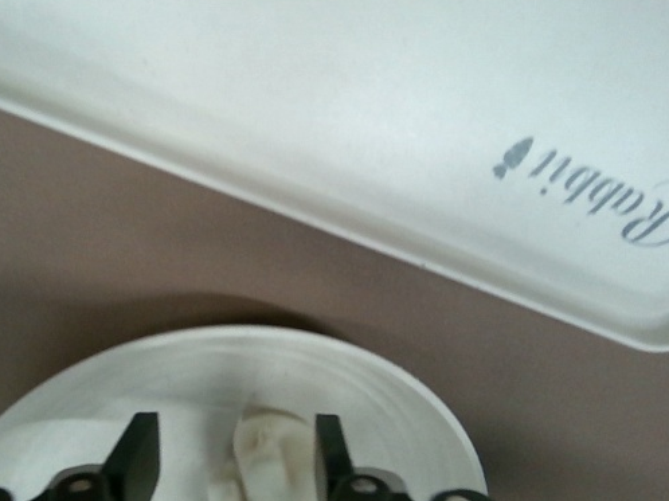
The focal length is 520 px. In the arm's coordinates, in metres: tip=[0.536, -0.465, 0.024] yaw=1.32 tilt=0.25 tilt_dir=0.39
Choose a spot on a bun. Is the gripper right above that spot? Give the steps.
Bun: pixel (272, 474)
Spot straight below the gripper: (233, 449)
Gap right in the image ≈ 0.011 m
Gap up in the image ≈ -0.004 m
Image right, in the arm's axes = (cos(yaw), sin(yaw)) = (cos(1.32), sin(1.32)) = (0.248, 0.969)
Image up, in the arm's axes = (-sin(yaw), cos(yaw)) = (-0.969, 0.248)
Move = gap right * image right + gap up * image up = 0.011 * (0.248, 0.969) + (-0.004) * (-0.969, 0.248) = (0.007, 0.010) m
New position = tip + move = (0.536, -0.465) + (0.007, 0.010) = (0.543, -0.455) m
Length of the move = sqrt(0.007^2 + 0.010^2) = 0.012 m
Lined up (within 0.02 m)? 0.012 < 0.02, so yes
